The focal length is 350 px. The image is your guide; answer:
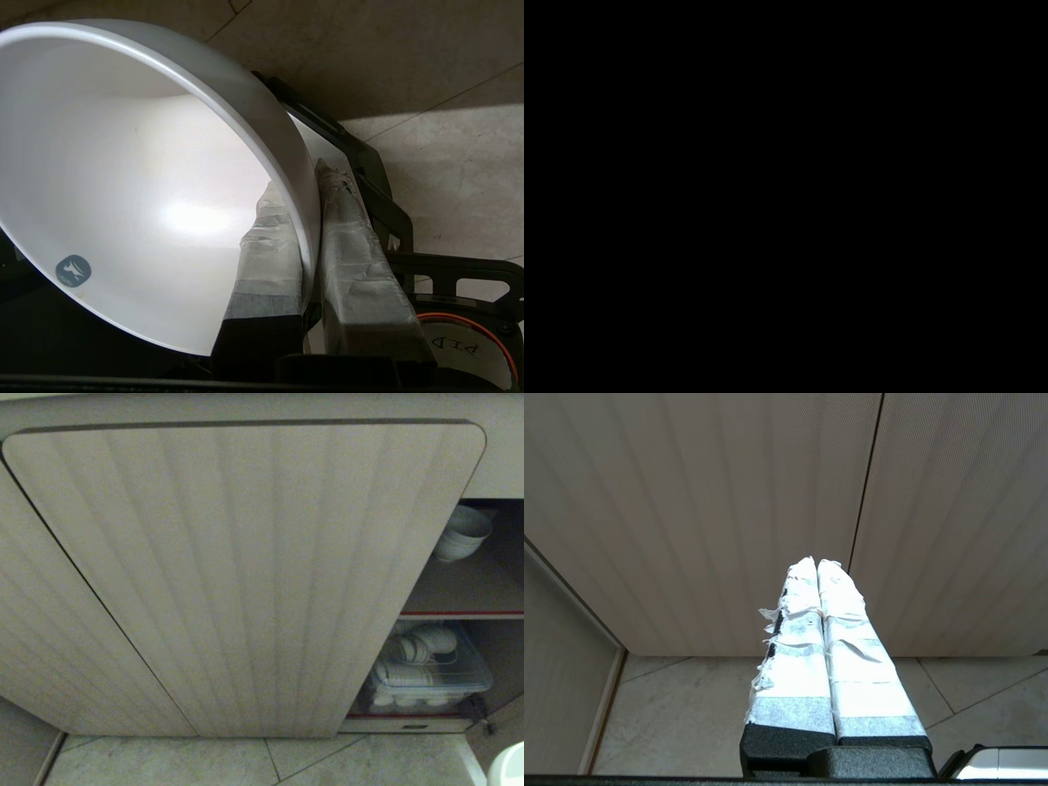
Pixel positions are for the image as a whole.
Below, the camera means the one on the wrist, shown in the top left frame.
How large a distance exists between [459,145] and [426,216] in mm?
153

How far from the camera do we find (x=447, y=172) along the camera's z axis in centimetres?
63.5

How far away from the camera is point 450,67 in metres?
0.567

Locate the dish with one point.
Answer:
(108, 174)

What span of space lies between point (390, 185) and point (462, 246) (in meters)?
0.199

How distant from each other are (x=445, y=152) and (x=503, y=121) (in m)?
0.102

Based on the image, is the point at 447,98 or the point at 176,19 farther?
the point at 176,19

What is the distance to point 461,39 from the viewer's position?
54.6cm

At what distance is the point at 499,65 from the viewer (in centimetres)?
53.7

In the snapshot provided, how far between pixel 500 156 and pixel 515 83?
12.2 cm

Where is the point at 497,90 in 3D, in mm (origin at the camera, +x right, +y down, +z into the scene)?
(382, -173, 551)

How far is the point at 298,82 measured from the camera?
2.261 feet

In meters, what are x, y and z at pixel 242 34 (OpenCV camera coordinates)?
(-0.038, -0.320, 0.699)

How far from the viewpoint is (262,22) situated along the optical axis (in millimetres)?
672

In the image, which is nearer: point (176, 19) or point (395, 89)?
point (395, 89)

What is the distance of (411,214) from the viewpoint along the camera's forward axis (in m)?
0.693

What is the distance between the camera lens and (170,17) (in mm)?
748

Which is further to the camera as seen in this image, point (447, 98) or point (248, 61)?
point (248, 61)
